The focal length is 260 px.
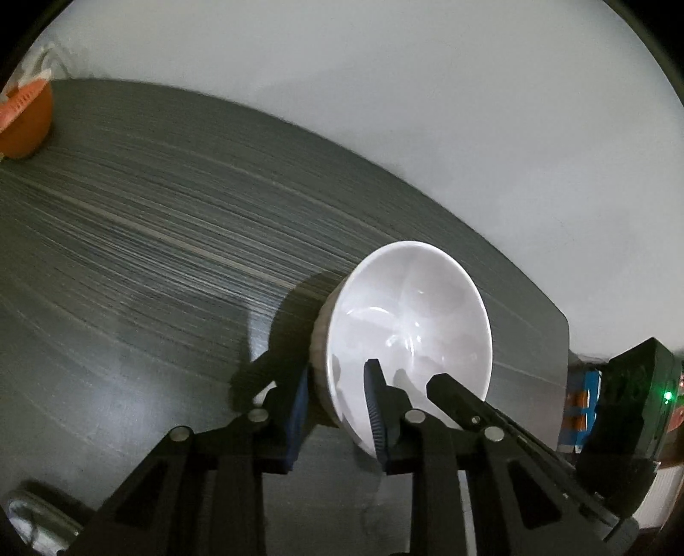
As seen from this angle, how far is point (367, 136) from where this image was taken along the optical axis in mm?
214

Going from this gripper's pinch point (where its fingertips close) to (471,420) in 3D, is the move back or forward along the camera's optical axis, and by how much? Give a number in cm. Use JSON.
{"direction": "back", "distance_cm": 4.9}

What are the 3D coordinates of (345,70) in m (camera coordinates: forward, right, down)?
(0.150, 0.003, -0.174)

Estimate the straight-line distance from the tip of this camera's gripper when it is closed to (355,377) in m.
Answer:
0.04

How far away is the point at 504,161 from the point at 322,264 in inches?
7.81

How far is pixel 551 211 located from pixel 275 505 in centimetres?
39.0

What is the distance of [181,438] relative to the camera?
0.196 ft

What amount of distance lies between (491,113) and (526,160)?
0.06m

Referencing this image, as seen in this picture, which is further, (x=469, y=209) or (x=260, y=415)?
(x=469, y=209)

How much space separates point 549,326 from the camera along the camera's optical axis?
369 mm

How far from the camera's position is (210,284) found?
0.16m

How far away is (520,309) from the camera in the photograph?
12.54 inches

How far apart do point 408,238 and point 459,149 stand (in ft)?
0.34

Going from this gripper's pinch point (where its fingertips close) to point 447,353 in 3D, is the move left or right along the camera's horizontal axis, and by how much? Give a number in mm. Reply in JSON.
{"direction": "right", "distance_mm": 70}

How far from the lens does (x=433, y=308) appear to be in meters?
0.16

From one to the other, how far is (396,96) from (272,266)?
0.554 feet

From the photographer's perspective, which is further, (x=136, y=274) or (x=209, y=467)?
(x=136, y=274)

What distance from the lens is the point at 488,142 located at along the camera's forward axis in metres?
0.18

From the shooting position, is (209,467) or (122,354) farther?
(122,354)

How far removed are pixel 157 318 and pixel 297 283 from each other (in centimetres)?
10.1

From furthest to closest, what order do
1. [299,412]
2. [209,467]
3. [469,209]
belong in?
[469,209] → [299,412] → [209,467]

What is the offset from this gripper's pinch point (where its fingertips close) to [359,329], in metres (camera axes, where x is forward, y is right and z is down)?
(0.034, 0.012, -0.012)

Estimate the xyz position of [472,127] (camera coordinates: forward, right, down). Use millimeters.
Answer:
(171, 112, -142)

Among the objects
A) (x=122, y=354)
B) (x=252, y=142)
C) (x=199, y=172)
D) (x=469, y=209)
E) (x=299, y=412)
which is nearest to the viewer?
(x=299, y=412)

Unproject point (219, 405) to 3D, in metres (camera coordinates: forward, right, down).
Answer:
(0.145, -0.078, 0.072)

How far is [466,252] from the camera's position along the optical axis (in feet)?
0.92

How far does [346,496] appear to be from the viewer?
0.543 feet
